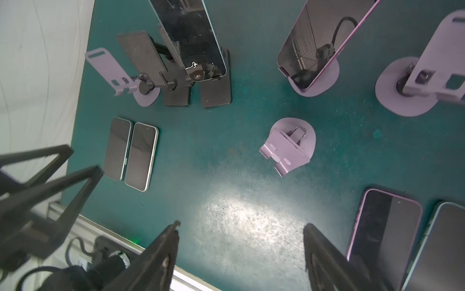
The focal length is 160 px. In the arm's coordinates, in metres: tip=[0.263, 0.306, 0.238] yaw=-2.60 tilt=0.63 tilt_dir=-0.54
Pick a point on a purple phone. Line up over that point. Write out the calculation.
Purple phone: at (382, 234)
Going straight down, the gripper lands at: (278, 179)
Gap right in the image ~ 0.155 m
Gap up in the image ~ -0.071 m
Image right, in the arm's axes = (cos(yaw), sin(yaw)) = (cos(-2.60), sin(-2.60)) = (-0.857, -0.516)
Image up, in the arm's axes = (-sin(yaw), cos(yaw)) = (0.516, -0.857)
Move = gap right * image right + gap up * image up = 0.155 * (-0.857, -0.516) + (-0.071) * (0.516, -0.857) = (-0.169, -0.019) m
Goal = tip + move = (0.263, 0.306) + (-0.169, -0.019) = (0.094, 0.287) m
Distance to move = sqrt((-0.169)**2 + (-0.019)**2) = 0.170 m
Lined up before moving (within 0.02 m)? 0.170 >= 0.02, so no
